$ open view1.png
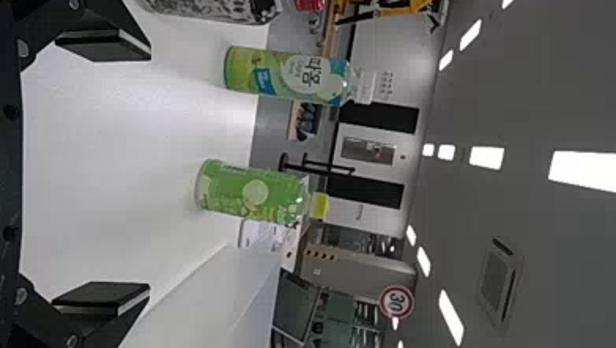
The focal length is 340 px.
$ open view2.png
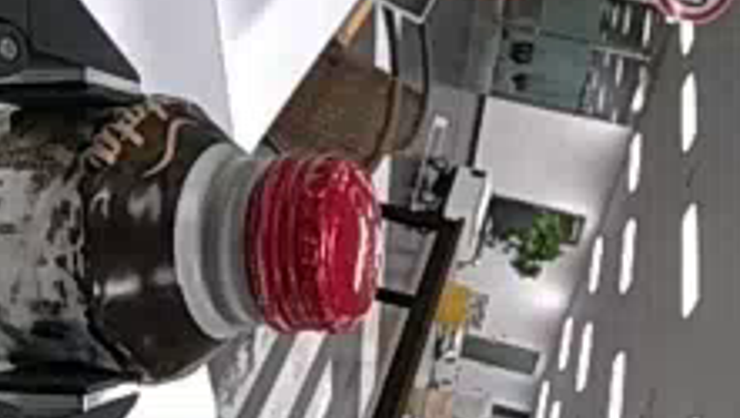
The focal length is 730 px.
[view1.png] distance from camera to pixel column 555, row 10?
Approx. 367 cm
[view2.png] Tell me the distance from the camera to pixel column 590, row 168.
Approx. 1080 cm
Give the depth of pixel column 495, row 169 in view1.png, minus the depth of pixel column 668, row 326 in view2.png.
-199 cm
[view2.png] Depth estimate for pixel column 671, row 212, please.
Approx. 746 cm
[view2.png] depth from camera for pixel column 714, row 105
Approx. 665 cm
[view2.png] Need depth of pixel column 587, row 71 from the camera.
Approx. 1050 cm
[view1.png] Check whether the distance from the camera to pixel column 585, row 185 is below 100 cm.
No
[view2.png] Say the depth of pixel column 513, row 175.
Approx. 1103 cm
